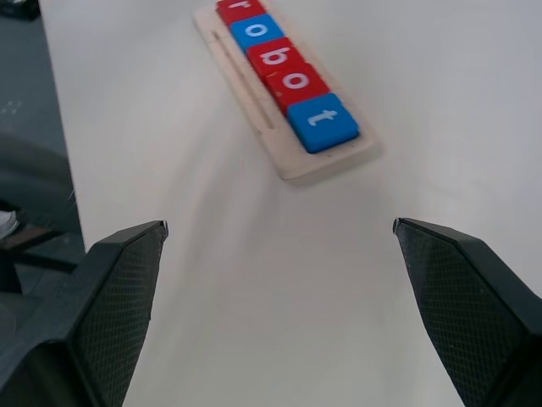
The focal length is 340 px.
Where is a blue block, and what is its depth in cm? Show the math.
Location: (323, 125)
Edges: (295, 132), (347, 112)
Size in pixels = sqrt((347 - 295)**2 + (132 - 112)**2) = 56 px
Real size ~ 3.3 cm
Distance from the camera = focal length * real size / size in pixels = 340 * 3.3 / 56 = 20.0 cm
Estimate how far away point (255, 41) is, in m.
0.23
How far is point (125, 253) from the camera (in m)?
0.07
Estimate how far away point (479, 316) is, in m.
0.07
